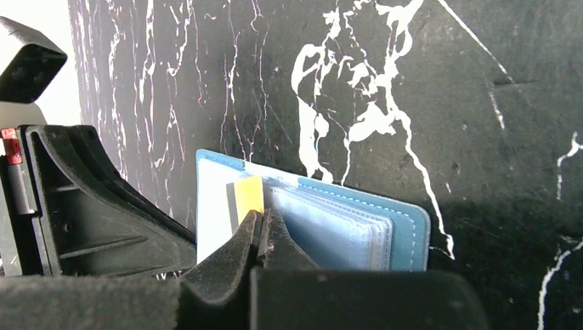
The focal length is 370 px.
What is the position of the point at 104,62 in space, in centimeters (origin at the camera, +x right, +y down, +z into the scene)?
(-20.8, -11.4, 40.6)

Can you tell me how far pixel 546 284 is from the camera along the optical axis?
0.282 ft

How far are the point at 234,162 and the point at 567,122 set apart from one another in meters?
0.147

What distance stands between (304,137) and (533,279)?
3.51 inches

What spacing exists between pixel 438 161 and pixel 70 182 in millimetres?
203

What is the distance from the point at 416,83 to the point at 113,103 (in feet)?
1.236

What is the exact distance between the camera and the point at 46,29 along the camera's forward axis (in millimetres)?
569

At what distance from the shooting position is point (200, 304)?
0.041 metres

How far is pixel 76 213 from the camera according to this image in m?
0.215

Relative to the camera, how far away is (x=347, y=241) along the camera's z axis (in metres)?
0.120

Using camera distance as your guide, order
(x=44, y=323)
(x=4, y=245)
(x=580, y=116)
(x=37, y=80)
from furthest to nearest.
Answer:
(x=37, y=80), (x=4, y=245), (x=580, y=116), (x=44, y=323)

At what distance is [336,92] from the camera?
0.132 meters

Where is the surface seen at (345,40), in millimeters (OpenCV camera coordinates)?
(18, -42, 126)

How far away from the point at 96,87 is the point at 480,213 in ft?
1.587

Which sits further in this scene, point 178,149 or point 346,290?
point 178,149

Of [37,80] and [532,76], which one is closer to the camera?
[532,76]

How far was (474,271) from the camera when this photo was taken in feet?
0.325

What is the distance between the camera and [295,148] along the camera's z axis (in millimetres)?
154

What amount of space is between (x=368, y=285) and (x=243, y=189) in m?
0.134

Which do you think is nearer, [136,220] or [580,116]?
[580,116]

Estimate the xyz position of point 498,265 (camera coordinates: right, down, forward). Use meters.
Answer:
(0.053, 0.026, 0.094)

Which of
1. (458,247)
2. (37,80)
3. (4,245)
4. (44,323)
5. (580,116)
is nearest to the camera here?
(44,323)

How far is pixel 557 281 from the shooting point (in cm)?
8.4
